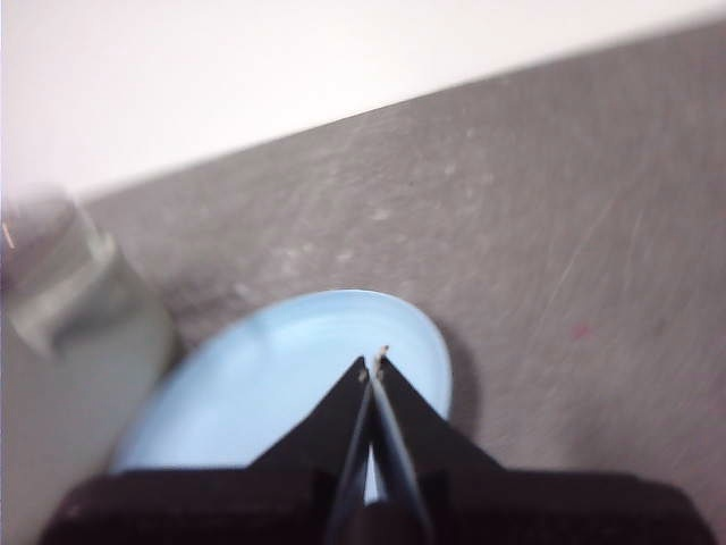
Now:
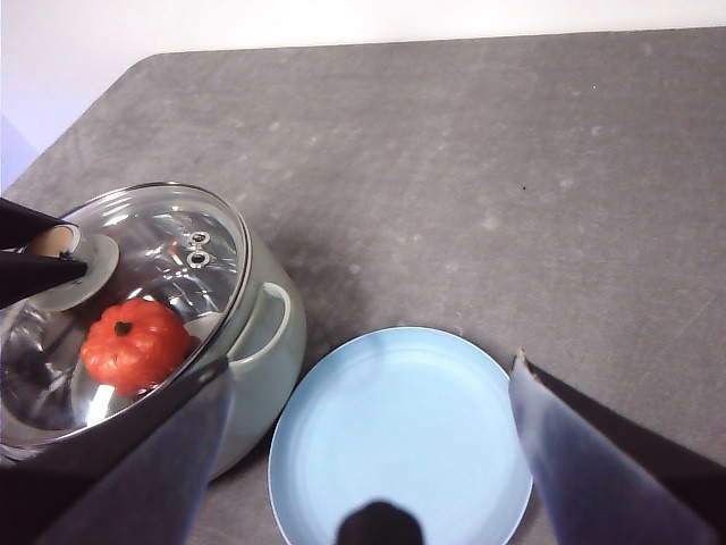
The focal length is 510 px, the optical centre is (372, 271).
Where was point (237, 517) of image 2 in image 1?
out of view
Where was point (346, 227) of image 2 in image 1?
[233, 260]
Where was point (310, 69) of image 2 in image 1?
[208, 171]
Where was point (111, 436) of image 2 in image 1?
on the gripper
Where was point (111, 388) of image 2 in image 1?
out of view
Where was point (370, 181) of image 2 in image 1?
[260, 222]
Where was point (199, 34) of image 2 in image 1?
[103, 171]
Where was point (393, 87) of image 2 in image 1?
[284, 160]
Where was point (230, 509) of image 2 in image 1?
out of view
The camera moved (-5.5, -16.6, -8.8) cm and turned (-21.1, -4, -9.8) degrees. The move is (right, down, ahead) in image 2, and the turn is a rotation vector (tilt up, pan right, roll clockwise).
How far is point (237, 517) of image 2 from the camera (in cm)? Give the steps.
In image 1: out of view, so can't triangulate
Estimated depth ≈ 40.3 cm
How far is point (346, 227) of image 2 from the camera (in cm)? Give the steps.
In image 1: (233, 260)
Lens distortion: small
Without the rotation = (233, 260) rotated by (21.1, 4, 9.8) degrees = (281, 41)
Disparity in y = 41 − 227 = -186 px
Pixels from centre = 41 − 271 = -230 px
Depth = (focal length × move down − pixels from centre × move ahead) / disparity = (510 × (-16.6) − (-230) × (-8.8)) / (-186) = (-8466 − 2024) / (-186) = -10490 / (-186) = 56.4 cm
